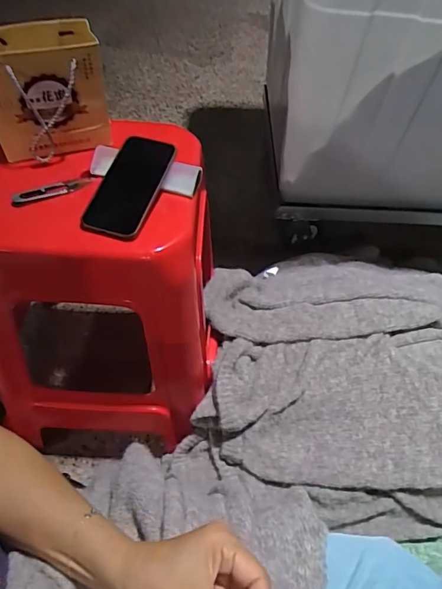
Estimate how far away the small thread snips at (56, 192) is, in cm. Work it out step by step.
Opposite edges: (11, 201), (91, 180)
Real size parallel to the image plane ~ 11.1 cm
Size in the image = sqrt((91 - 11)**2 + (201 - 180)**2) = 83 px
Focal length ~ 460 px
Distance from the camera = focal length * real size / size in the image = 460 * 11.1 / 83 = 61.5 cm
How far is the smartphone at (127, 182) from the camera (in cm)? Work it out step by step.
Opposite edges: (154, 140), (104, 235)
Real size parallel to the image plane ~ 14.0 cm
Size in the image = sqrt((154 - 104)**2 + (235 - 140)**2) = 107 px
Distance from the camera = focal length * real size / size in the image = 460 * 14.0 / 107 = 60.2 cm
